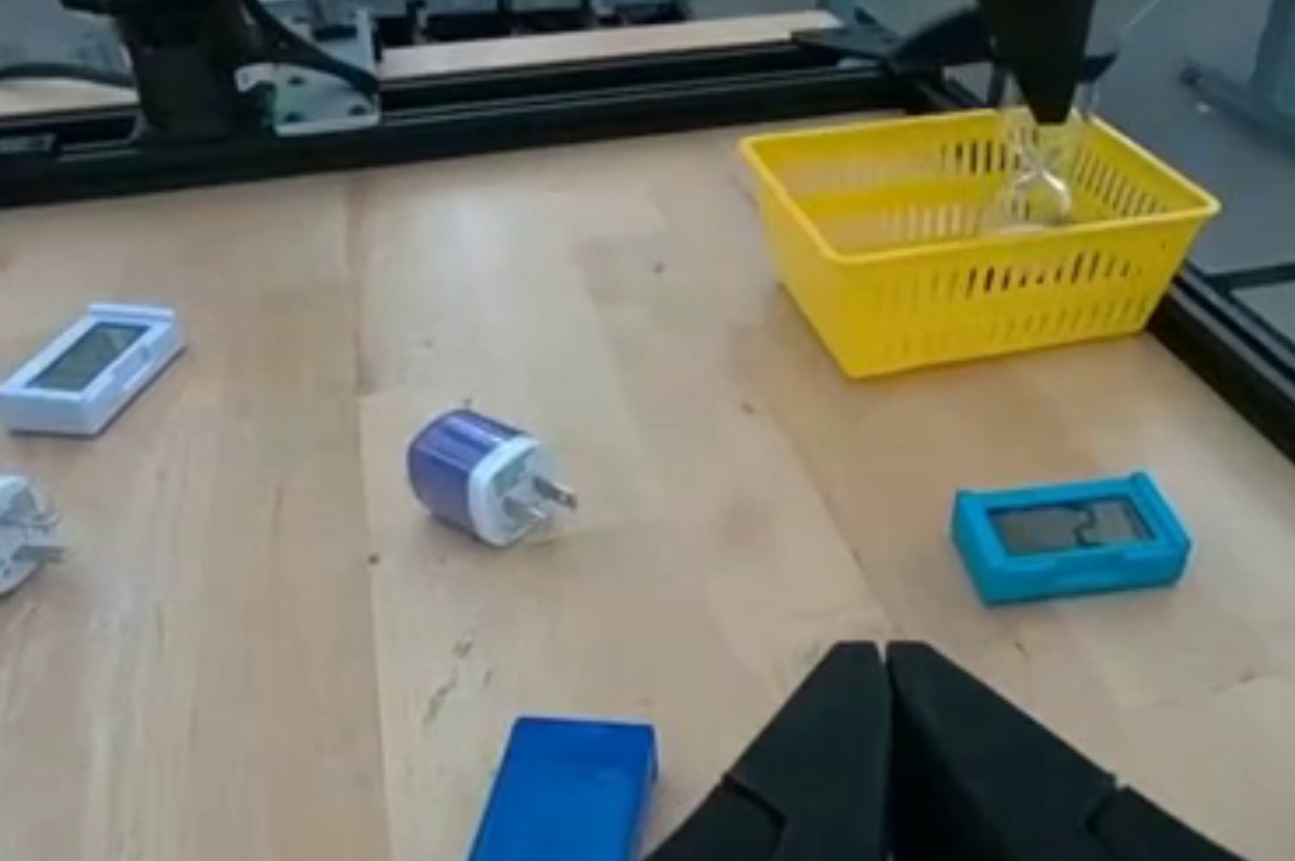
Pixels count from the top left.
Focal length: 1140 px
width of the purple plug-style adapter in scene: 41 mm.
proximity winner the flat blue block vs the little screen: The flat blue block.
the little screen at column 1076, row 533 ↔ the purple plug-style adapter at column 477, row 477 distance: 176 mm.
